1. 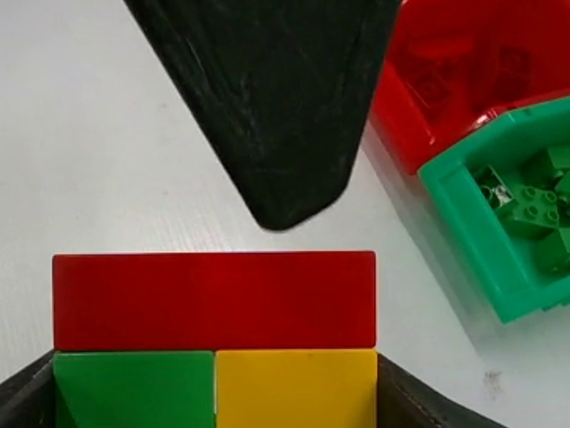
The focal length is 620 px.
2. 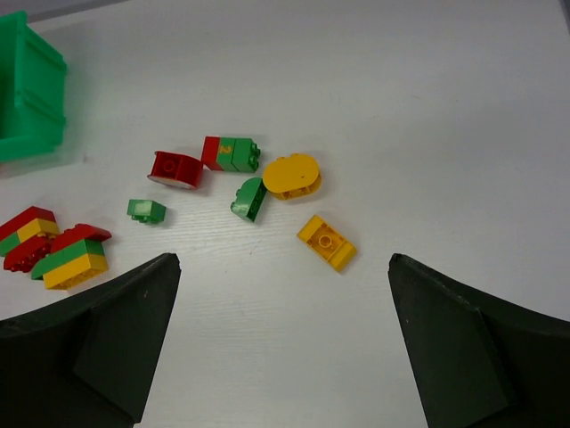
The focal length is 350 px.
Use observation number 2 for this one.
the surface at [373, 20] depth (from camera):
44.6 cm
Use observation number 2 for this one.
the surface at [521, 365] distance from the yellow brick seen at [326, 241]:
31.4 cm
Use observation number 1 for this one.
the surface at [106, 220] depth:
39.7 cm
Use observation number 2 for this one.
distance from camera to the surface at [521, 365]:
6.5 cm
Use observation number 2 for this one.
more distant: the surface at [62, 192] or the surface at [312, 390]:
the surface at [62, 192]
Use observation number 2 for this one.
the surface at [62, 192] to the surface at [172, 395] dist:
30.5 cm
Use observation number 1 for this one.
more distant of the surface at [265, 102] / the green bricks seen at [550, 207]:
the green bricks seen at [550, 207]
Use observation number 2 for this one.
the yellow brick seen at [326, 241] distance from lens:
37.9 cm
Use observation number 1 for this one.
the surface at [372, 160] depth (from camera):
48.8 cm
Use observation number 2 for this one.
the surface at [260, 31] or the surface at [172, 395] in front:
the surface at [172, 395]
